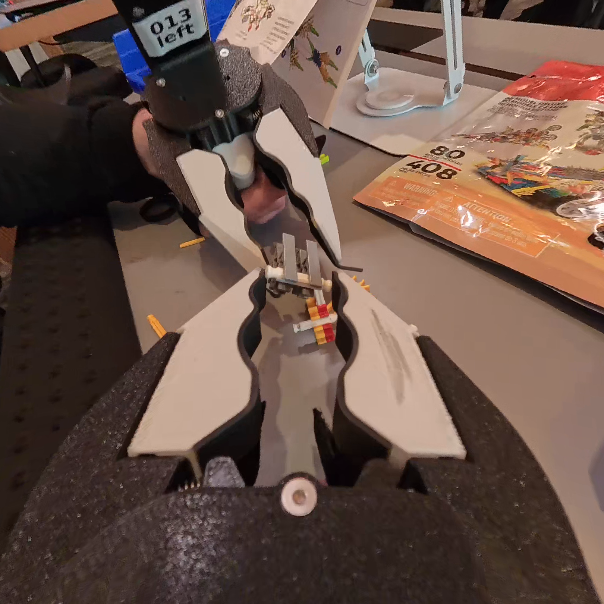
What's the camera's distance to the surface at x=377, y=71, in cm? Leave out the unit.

42.3

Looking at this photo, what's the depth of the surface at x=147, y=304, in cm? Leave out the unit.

26.3

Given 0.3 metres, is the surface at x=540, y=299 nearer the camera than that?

Yep.

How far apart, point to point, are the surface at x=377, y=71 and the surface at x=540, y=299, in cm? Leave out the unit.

39.5

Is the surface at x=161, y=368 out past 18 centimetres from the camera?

Nope.

